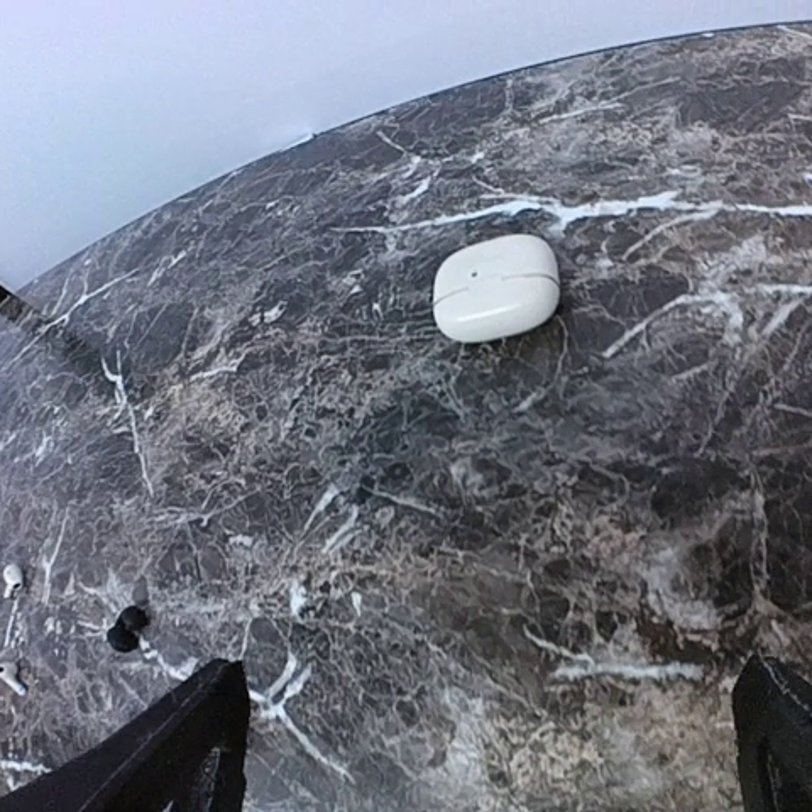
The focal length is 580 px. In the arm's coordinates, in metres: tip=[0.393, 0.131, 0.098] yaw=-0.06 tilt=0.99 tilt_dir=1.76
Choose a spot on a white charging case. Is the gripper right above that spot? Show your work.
White charging case: at (496, 288)
Spot straight below the gripper: (594, 695)
Offset right in the picture: about -0.022 m
Offset up in the picture: about 0.150 m
Picture right, in the arm's axes = (cos(yaw), sin(yaw)) = (cos(-0.06), sin(-0.06)) = (0.998, -0.060)
Picture up, in the arm's axes = (-sin(yaw), cos(yaw)) = (0.060, 0.998)
Move = offset right * picture right + offset up * picture up = -0.022 * (0.998, -0.060) + 0.150 * (0.060, 0.998) = (-0.013, 0.151) m
Target = tip + move = (0.393, 0.131) + (-0.013, 0.151) = (0.380, 0.282) m
Distance to move = sqrt((-0.013)^2 + 0.151^2) = 0.152 m
Lined up (within 0.02 m)? 0.152 >= 0.02, so no
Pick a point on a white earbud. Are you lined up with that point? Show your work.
White earbud: at (16, 579)
Spot straight below the gripper: (594, 695)
Offset right in the picture: about -0.401 m
Offset up in the picture: about 0.042 m
Picture right, in the arm's axes = (cos(yaw), sin(yaw)) = (cos(-0.06), sin(-0.06)) = (0.998, -0.060)
Picture up, in the arm's axes = (-sin(yaw), cos(yaw)) = (0.060, 0.998)
Move = offset right * picture right + offset up * picture up = -0.401 * (0.998, -0.060) + 0.042 * (0.060, 0.998) = (-0.398, 0.066) m
Target = tip + move = (0.393, 0.131) + (-0.398, 0.066) = (-0.005, 0.197) m
Distance to move = sqrt((-0.398)^2 + 0.066^2) = 0.403 m
Lined up (within 0.02 m)? 0.403 >= 0.02, so no
